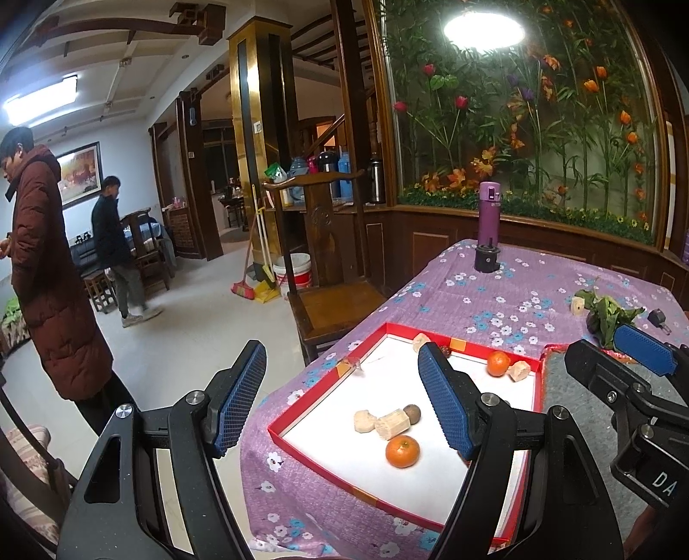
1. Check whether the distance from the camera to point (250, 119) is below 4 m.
Yes.
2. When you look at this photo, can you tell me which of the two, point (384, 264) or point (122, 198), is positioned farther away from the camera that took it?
Point (122, 198).
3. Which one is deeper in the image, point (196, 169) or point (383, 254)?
Point (196, 169).
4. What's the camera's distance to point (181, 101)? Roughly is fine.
Approximately 2.6 m.
